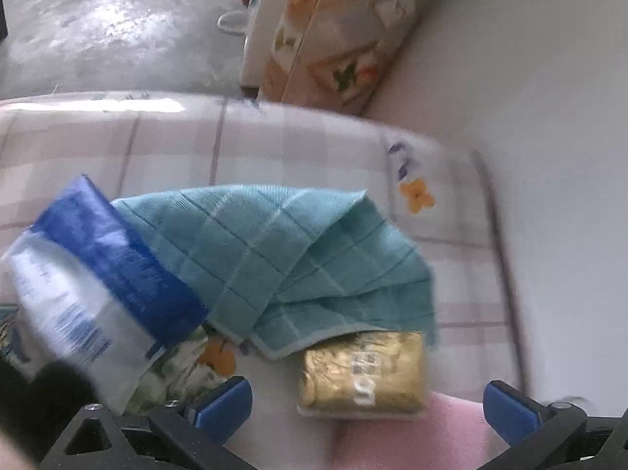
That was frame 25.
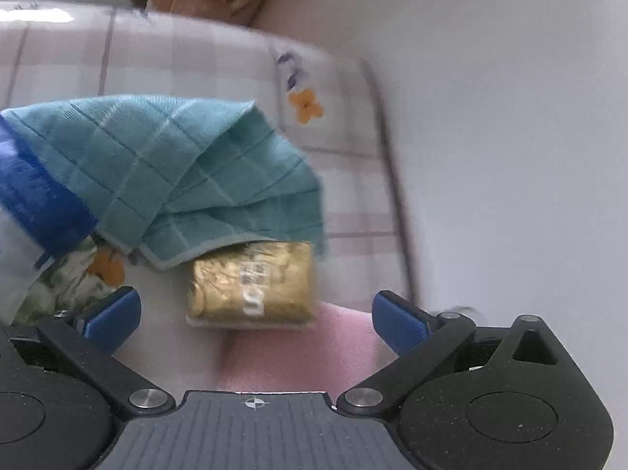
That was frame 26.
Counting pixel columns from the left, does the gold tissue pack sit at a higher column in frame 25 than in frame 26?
yes
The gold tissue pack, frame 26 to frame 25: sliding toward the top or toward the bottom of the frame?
toward the bottom
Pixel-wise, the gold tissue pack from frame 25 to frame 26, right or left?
left
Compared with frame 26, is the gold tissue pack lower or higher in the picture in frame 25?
lower
